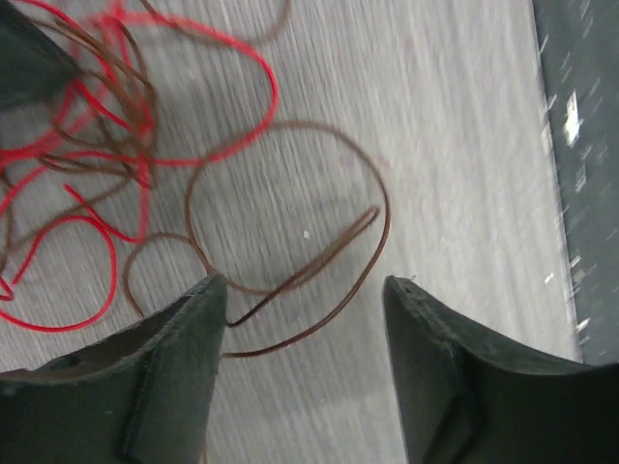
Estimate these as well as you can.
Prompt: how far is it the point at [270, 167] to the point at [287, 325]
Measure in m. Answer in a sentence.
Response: It comes to 0.068 meters.

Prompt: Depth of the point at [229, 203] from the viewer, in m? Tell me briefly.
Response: 0.170 meters or so.

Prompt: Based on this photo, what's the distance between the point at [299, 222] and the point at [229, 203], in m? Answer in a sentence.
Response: That's roughly 0.029 meters.

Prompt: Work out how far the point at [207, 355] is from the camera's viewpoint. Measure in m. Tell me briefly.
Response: Looks like 0.118 meters.

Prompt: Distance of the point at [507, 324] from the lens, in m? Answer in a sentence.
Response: It's 0.186 meters away.

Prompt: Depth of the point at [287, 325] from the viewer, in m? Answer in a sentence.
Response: The camera is 0.181 meters from the point at [287, 325].

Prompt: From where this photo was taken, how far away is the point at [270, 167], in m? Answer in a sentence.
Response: Its depth is about 0.168 meters.

